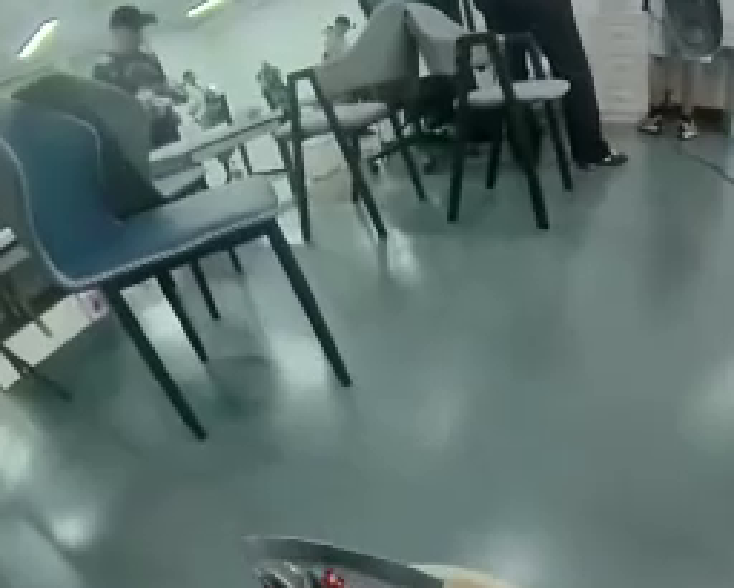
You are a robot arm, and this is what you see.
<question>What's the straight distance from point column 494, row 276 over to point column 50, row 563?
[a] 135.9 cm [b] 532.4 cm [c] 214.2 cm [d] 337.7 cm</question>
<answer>a</answer>
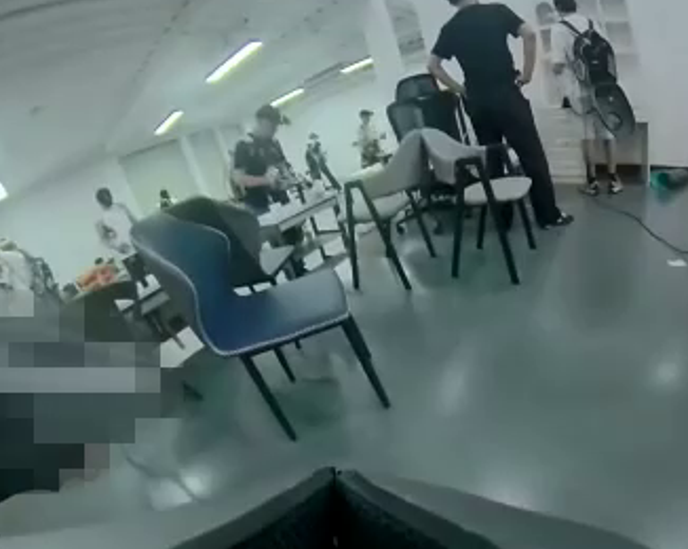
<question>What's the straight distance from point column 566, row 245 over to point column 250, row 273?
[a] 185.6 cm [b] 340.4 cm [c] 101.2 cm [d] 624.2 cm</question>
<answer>a</answer>
